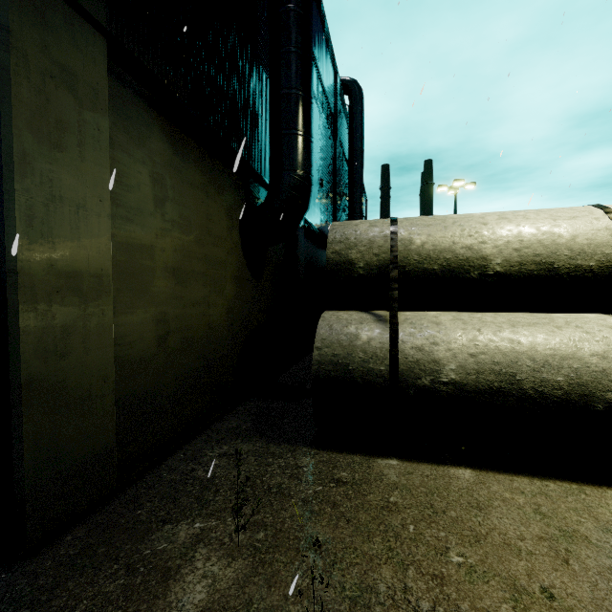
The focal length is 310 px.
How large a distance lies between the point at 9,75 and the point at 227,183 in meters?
3.87

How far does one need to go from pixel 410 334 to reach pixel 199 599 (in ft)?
11.8

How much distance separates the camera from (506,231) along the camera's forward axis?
4793 millimetres

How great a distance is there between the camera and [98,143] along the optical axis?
10.7 ft

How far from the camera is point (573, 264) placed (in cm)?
445

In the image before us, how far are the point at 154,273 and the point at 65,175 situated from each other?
1.61m

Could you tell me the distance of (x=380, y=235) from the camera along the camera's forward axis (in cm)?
532

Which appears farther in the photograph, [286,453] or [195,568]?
[286,453]

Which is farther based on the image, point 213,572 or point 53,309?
point 53,309

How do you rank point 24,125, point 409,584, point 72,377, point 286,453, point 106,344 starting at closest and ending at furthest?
point 409,584 → point 24,125 → point 72,377 → point 106,344 → point 286,453

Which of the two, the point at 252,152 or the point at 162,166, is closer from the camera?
the point at 162,166

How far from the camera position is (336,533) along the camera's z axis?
2.90 metres

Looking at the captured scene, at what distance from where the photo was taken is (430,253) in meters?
4.98

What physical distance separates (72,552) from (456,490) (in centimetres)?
389

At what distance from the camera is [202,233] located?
5418 millimetres

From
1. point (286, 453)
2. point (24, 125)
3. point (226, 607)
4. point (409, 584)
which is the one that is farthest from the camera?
point (286, 453)

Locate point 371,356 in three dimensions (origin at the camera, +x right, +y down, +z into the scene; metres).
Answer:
(0.93, 0.71, 4.35)

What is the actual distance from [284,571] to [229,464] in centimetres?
179

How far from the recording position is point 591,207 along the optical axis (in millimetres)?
4891

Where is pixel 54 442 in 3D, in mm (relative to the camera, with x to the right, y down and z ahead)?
(-2343, 1267, 2846)

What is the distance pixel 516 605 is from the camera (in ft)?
7.29

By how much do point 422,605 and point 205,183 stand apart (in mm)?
6075

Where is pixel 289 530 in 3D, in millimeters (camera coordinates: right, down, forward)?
(-161, 2151, 2936)
